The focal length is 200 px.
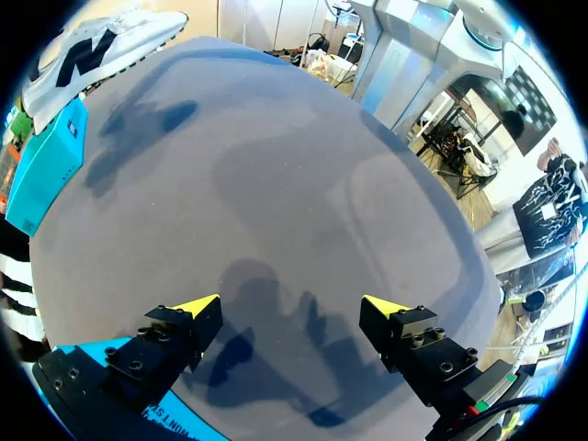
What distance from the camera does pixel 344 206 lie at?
0.938ft

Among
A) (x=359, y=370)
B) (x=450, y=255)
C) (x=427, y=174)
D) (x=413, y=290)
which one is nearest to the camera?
(x=359, y=370)

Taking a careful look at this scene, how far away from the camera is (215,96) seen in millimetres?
342

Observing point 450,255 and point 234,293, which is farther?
point 450,255

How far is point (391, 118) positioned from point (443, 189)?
0.460 m

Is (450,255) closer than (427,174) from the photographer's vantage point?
Yes

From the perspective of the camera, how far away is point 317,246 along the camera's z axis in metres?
0.256

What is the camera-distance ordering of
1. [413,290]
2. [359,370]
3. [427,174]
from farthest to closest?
[427,174] → [413,290] → [359,370]

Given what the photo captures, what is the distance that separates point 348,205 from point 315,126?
0.175 meters

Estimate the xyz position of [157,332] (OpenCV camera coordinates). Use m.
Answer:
(-0.055, 0.044, 0.056)

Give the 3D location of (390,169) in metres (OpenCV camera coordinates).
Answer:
(0.190, -0.108, 0.334)

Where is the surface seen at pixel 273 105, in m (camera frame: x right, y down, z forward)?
(-0.040, -0.250, 0.350)

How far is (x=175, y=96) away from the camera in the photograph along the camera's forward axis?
333mm

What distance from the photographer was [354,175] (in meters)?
0.311

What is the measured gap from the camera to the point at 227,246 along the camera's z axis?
23.7 cm

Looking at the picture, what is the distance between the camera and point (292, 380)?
0.187 meters

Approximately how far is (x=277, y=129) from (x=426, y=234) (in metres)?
0.337

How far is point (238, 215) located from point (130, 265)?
181 millimetres

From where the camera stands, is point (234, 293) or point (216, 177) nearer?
point (234, 293)

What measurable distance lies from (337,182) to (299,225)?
3.92 inches

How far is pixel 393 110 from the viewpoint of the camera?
60.1 centimetres

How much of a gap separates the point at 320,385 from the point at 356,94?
954mm

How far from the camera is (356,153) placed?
332mm
